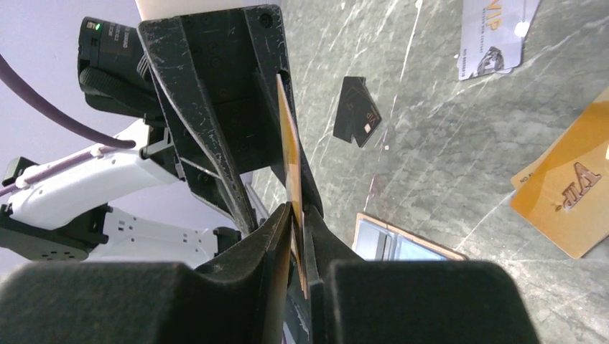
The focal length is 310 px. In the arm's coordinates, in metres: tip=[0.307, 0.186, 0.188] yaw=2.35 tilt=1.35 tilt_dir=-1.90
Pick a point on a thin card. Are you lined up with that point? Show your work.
Thin card: at (491, 44)
Spot straight below the gripper: (520, 217)
Gap right in the image ≈ -0.004 m
Gap up in the image ≈ 0.141 m
Image right, in the arm's axes = (cos(yaw), sin(yaw)) = (cos(2.35), sin(2.35)) = (-0.703, 0.711)
Image up, in the arm's axes = (-sin(yaw), cos(yaw)) = (-0.711, -0.703)
Move = gap right × image right + gap up × image up = -0.004 × (-0.703, 0.711) + 0.141 × (-0.711, -0.703) = (-0.097, -0.102) m
Target = tip + move = (0.307, 0.186) + (-0.097, -0.102) = (0.210, 0.084) m
Length of the move = √((-0.097)² + (-0.102)²) = 0.141 m
Lined up (within 0.02 m)? 0.141 ≥ 0.02, so no
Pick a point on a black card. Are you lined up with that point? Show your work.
Black card: at (358, 117)
Spot straight below the gripper: (520, 217)
Gap right in the image ≈ -0.193 m
Gap up in the image ≈ 0.141 m
Image right, in the arm's axes = (cos(yaw), sin(yaw)) = (cos(2.35), sin(2.35)) = (-0.703, 0.711)
Image up, in the arm's axes = (-sin(yaw), cos(yaw)) = (-0.711, -0.703)
Move = gap right × image right + gap up × image up = -0.193 × (-0.703, 0.711) + 0.141 × (-0.711, -0.703) = (0.035, -0.236) m
Target = tip + move = (0.307, 0.186) + (0.035, -0.236) = (0.342, -0.050) m
Length of the move = √(0.035² + (-0.236)²) = 0.239 m
Lined up (within 0.02 m)? 0.239 ≥ 0.02, so no
